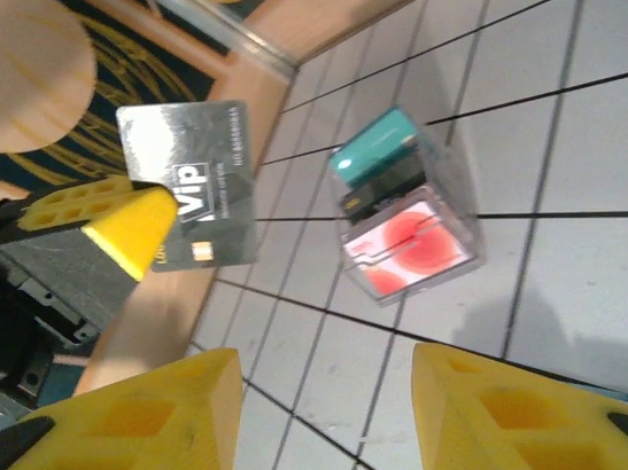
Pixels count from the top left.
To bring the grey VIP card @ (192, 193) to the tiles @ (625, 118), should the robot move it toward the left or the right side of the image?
right
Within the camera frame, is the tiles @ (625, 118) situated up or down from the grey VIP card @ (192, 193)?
up
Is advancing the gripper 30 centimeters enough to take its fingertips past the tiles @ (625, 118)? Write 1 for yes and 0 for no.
1
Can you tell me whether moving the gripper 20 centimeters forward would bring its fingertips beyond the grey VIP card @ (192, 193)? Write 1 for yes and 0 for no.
1
